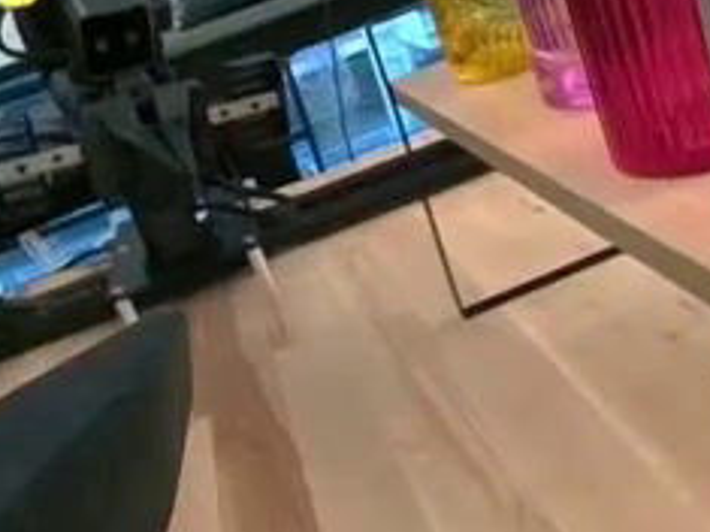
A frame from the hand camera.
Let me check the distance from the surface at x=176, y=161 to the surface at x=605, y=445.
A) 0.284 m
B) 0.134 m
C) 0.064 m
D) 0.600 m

A

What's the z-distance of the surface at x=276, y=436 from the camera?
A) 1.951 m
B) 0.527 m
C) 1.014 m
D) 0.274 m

B

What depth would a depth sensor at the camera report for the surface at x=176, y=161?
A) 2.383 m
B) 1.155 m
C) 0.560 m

C

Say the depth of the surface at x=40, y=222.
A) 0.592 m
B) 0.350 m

A

